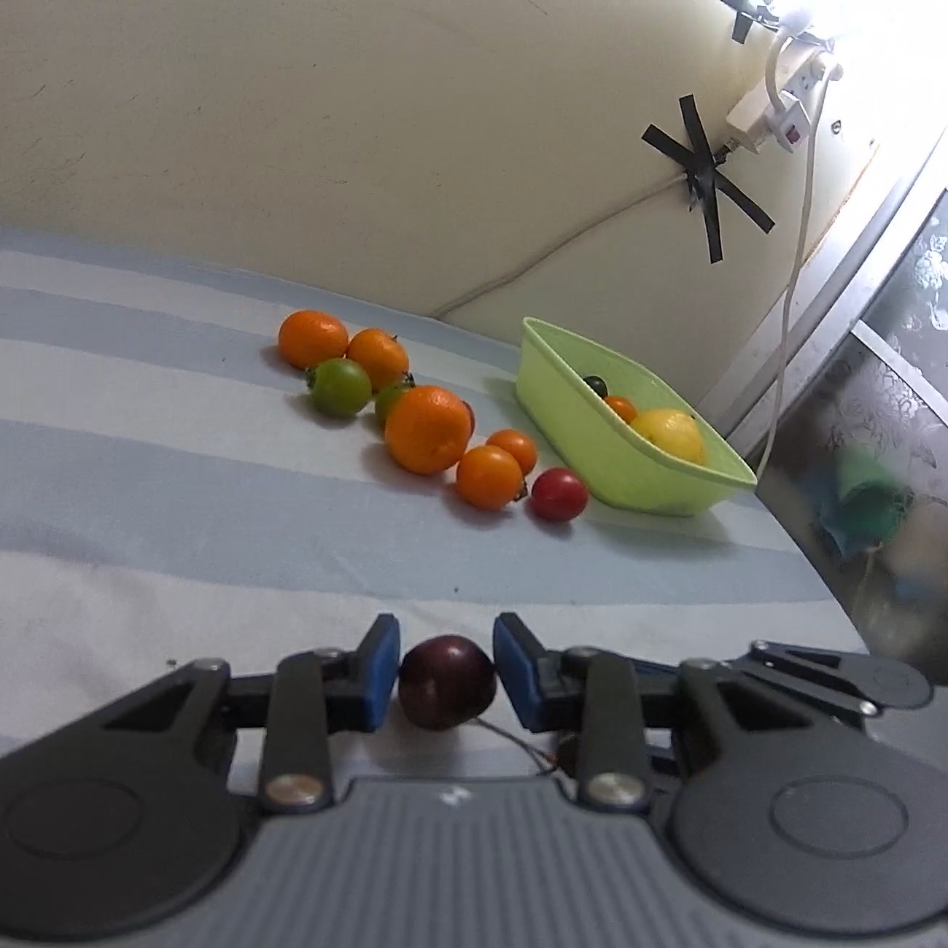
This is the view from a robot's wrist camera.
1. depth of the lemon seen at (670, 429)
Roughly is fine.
341 millimetres.
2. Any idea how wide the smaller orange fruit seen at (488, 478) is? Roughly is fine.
31 millimetres.
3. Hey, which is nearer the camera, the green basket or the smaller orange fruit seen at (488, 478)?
The smaller orange fruit.
